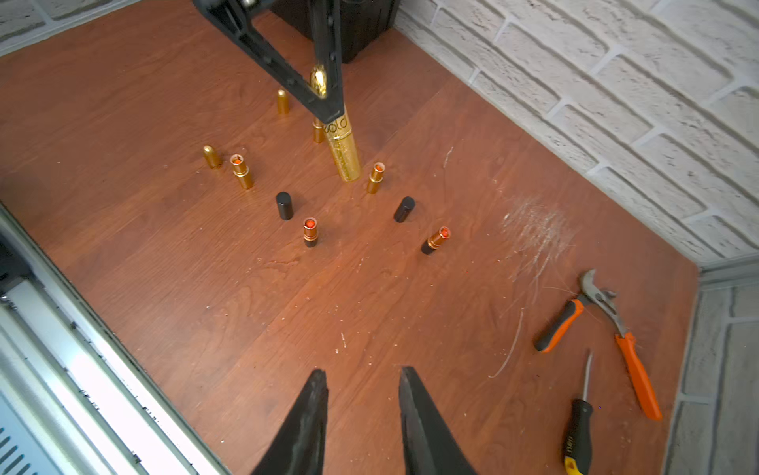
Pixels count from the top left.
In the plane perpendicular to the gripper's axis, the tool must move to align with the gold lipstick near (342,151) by 1.9 centimetres to the left and 5.3 centimetres up.
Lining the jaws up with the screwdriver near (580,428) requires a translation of 27.9 centimetres to the right and 28.2 centimetres down.
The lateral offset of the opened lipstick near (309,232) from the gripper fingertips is 8.0 centimetres to the left.
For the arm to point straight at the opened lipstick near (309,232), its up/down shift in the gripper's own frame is 6.9 centimetres down.
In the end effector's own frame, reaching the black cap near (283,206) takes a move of 11.7 centimetres to the left, 4.3 centimetres down and 27.6 centimetres forward.
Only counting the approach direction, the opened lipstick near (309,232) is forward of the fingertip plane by 25.5 centimetres.
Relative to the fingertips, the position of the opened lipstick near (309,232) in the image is higher.
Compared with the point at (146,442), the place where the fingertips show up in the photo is higher.
